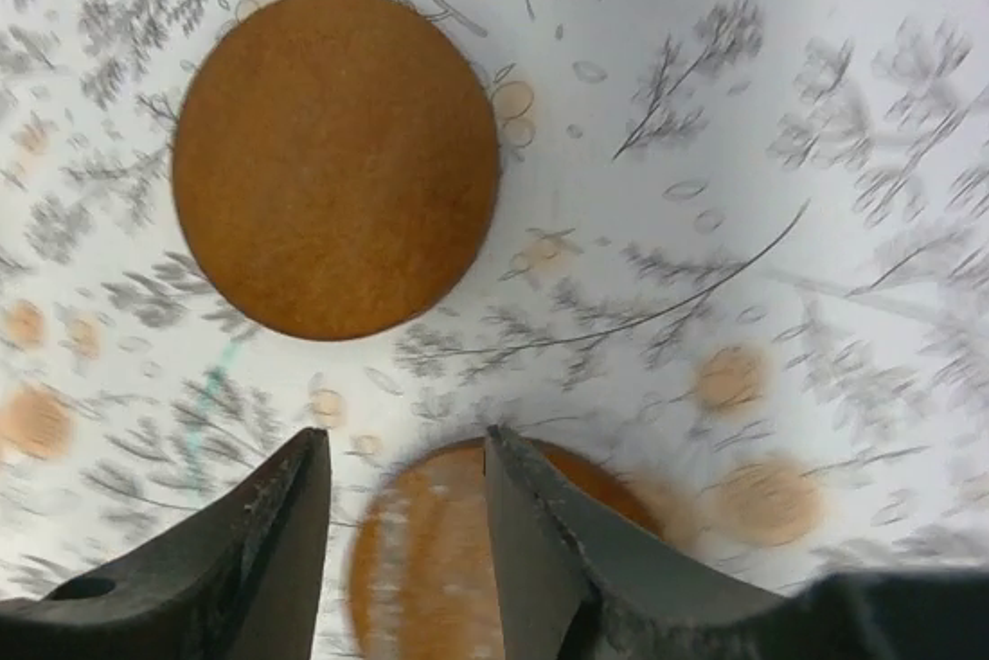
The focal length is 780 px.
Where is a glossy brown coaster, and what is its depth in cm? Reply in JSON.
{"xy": [337, 137], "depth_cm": 24.3}
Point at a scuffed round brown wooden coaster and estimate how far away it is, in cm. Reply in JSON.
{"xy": [421, 596], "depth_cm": 25.5}
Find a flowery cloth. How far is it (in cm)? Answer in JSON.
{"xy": [808, 303], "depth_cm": 22.4}
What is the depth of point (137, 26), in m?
0.268
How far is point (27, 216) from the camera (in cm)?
28.9
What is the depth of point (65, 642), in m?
0.043
